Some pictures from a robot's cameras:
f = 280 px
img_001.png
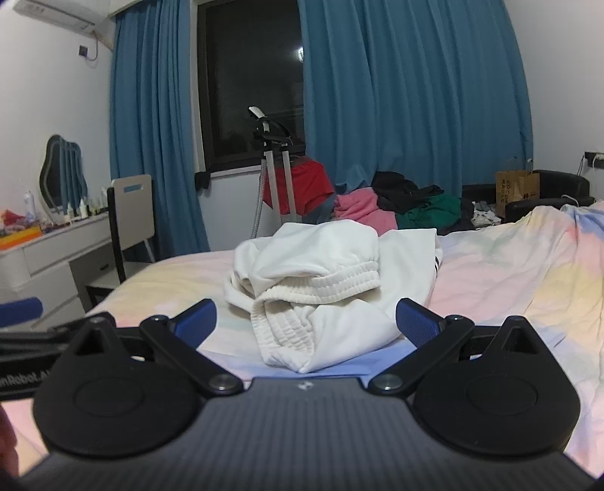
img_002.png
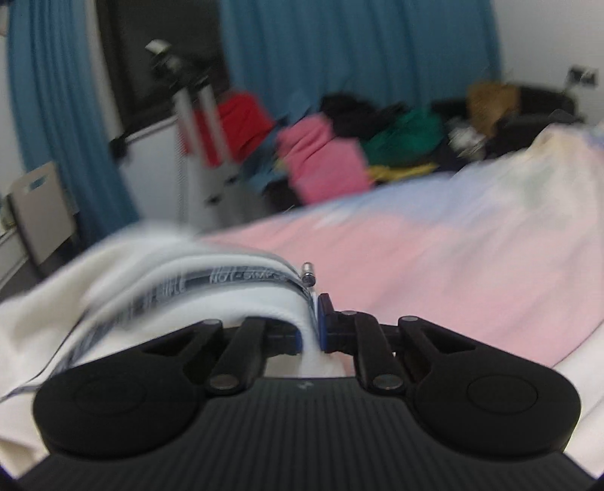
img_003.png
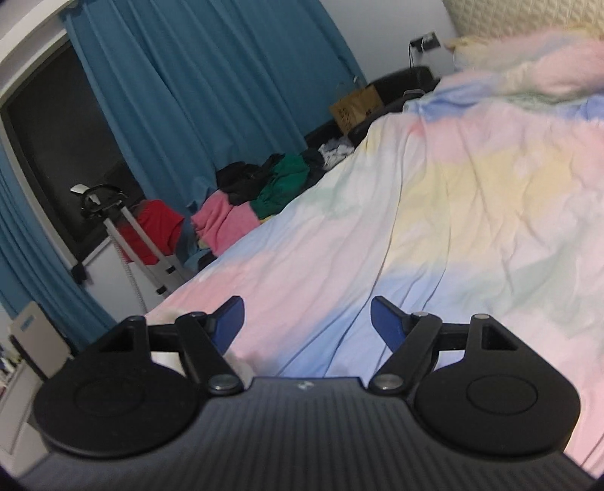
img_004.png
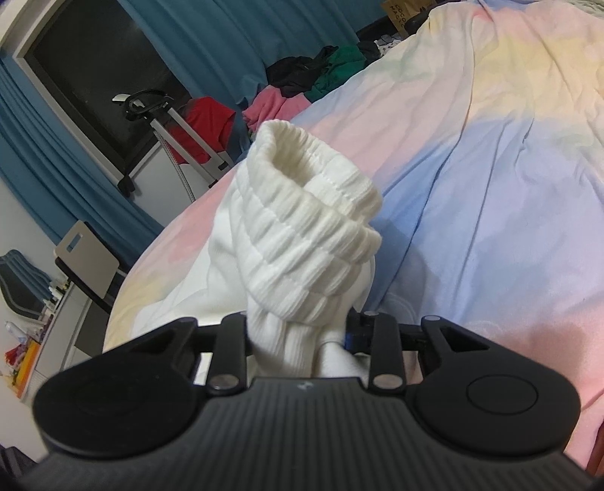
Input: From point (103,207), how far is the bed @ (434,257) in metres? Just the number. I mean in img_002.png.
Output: 1.75
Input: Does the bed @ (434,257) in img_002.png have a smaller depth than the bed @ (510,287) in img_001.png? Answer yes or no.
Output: Yes.
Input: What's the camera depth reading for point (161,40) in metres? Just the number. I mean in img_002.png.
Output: 1.17
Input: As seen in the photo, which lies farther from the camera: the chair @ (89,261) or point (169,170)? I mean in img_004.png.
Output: point (169,170)
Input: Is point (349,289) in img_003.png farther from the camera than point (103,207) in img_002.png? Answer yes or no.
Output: No.
